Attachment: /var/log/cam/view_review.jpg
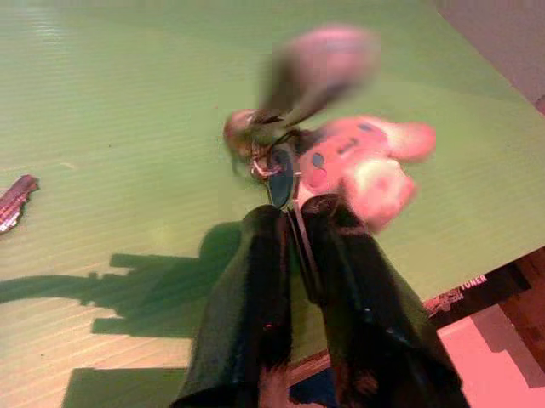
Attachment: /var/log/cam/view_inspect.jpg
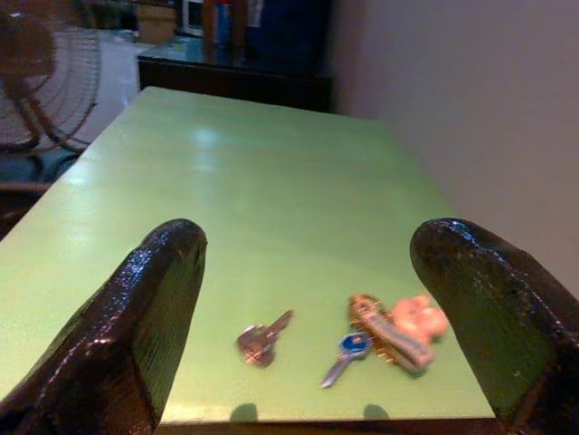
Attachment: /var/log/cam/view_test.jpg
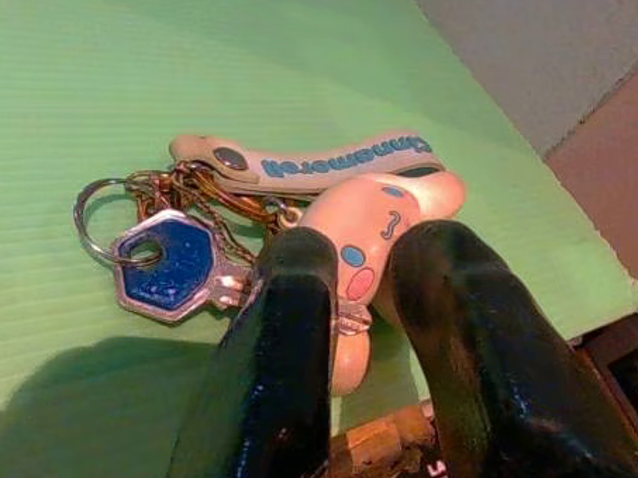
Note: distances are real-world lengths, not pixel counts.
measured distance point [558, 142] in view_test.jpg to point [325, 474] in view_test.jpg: 16.6 cm.
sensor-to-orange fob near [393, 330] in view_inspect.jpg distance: 23.4 cm.
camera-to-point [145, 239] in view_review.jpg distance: 10.4 cm.
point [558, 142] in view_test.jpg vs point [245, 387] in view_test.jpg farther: Point [558, 142] in view_test.jpg.
